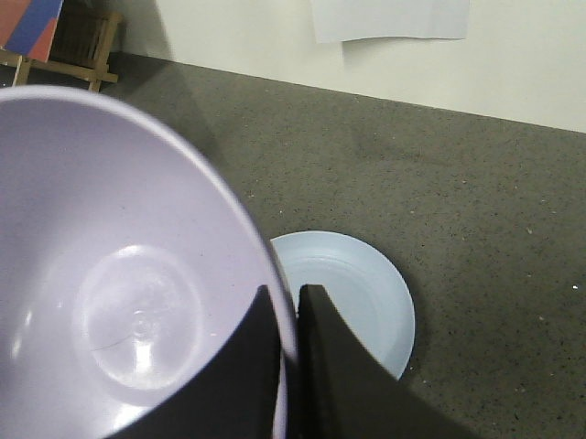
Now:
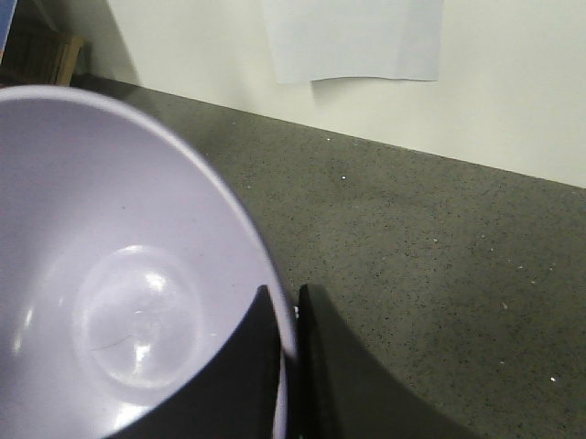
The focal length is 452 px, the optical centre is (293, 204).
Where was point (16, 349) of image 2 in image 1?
moved
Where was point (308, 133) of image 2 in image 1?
[337, 98]
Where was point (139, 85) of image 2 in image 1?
[171, 60]
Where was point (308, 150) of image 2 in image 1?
[338, 112]
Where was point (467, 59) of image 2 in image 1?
[493, 16]
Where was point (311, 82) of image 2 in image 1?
[342, 44]
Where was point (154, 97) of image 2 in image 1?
[187, 70]
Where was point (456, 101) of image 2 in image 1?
[481, 57]
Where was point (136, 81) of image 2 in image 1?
[169, 56]
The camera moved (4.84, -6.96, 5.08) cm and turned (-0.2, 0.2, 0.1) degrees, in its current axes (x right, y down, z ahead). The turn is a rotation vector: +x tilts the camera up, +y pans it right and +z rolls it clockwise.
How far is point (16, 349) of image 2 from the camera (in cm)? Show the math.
Match in image 1: it moved, so can't triangulate
Depth ≈ 15.4 cm
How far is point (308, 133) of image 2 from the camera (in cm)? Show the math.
Match in image 1: (337, 98)
Lens distortion: small
With the camera's turn undone = (337, 98) rotated by (0.2, -0.2, -0.1) degrees = (335, 96)
Disparity in y = 96 - 133 = -37 px
Pixels from centre = 96 - 204 = -108 px
Depth = (focal length × move down - pixels from centre × move ahead) / disparity = (452 × (-6.96) - (-108) × 5.08) / (-37) = (-3145.92 - (-548.64)) / (-37) = -2597.28 / (-37) = 70.2 cm
